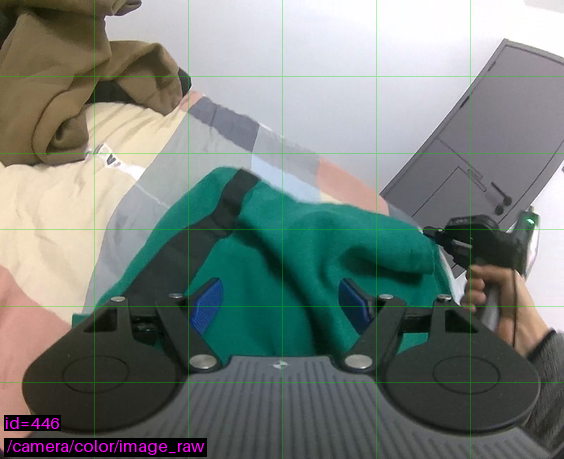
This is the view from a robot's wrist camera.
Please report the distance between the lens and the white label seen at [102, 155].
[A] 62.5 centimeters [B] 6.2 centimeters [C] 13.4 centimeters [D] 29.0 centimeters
D
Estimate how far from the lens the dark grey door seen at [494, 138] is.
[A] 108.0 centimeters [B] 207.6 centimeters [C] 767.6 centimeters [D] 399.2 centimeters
A
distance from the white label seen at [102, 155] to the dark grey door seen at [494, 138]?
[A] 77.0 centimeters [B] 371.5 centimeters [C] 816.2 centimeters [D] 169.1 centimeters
D
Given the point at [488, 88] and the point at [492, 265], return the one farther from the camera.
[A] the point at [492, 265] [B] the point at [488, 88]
B
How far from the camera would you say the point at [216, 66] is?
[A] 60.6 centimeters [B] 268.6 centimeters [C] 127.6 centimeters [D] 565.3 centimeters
C
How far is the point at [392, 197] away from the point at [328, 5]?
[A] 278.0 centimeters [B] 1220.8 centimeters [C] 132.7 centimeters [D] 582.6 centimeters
C
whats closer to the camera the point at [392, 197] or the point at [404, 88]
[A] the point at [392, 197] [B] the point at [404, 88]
B
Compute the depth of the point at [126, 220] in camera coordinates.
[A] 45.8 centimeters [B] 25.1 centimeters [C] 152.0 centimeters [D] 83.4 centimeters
B
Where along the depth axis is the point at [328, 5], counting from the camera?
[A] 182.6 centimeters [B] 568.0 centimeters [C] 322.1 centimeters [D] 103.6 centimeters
D
